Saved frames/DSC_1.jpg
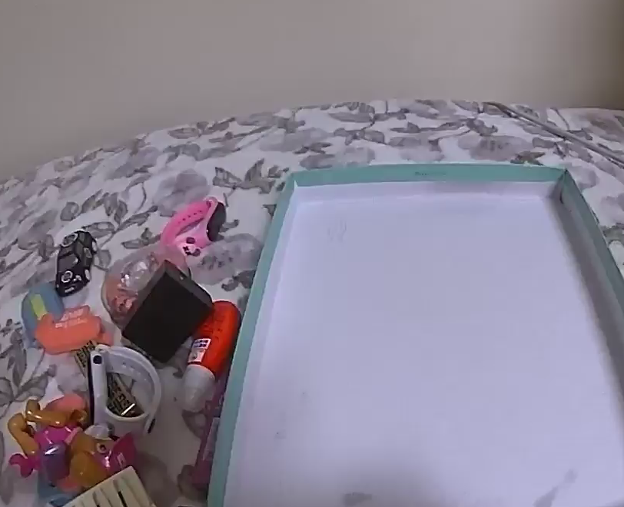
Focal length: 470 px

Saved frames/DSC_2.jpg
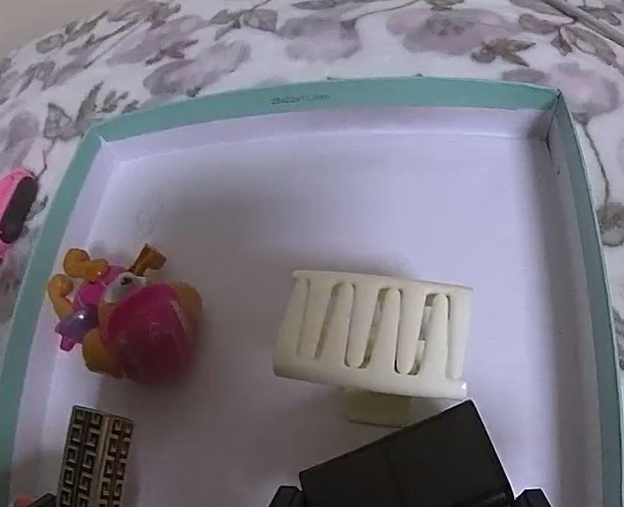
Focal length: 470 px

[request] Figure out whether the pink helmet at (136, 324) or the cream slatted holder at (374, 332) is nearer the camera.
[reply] the cream slatted holder
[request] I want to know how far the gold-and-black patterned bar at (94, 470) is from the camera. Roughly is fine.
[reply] ~14 cm
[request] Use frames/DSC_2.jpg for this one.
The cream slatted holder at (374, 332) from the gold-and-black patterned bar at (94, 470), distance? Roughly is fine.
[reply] ~11 cm
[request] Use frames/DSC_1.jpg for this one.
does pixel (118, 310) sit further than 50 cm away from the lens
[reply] nope
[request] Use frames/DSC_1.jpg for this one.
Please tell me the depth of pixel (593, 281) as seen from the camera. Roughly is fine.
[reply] ~29 cm
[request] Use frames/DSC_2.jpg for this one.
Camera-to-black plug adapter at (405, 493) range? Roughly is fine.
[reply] ~10 cm
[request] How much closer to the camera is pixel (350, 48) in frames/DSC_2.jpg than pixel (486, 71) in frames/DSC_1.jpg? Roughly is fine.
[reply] 28 cm
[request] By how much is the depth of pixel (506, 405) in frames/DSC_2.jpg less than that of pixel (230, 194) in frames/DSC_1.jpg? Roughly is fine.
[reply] 30 cm
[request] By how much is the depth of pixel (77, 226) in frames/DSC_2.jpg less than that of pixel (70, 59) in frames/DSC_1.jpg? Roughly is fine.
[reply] 38 cm
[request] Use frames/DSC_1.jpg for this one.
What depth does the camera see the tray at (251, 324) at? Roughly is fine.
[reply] ~28 cm
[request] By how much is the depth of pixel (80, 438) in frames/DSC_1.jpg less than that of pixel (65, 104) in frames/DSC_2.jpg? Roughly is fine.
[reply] 9 cm
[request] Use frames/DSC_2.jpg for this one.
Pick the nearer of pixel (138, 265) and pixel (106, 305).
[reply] pixel (106, 305)
